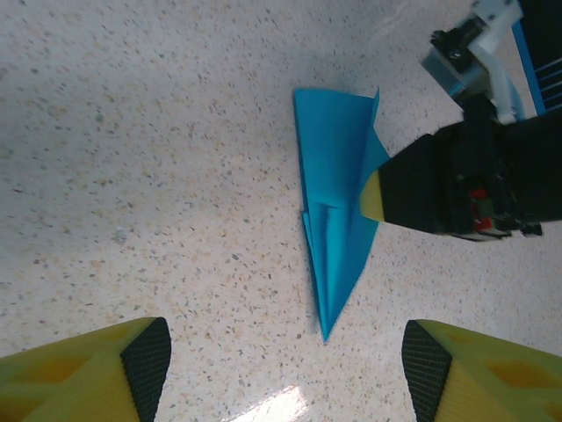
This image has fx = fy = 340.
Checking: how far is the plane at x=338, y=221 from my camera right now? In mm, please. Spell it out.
two hundred seventy-six millimetres

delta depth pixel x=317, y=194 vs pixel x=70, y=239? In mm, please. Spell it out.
ninety millimetres

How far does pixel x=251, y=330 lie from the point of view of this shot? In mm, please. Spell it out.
two hundred twenty-six millimetres

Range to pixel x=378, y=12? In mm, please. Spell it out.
three hundred seventy-one millimetres

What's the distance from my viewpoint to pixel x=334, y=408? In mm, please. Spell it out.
two hundred forty-eight millimetres

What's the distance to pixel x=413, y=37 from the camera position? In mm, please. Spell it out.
three hundred ninety-nine millimetres

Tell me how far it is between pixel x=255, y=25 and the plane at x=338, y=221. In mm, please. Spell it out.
one hundred seventy-two millimetres

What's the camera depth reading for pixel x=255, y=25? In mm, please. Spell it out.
two hundred seventy-six millimetres

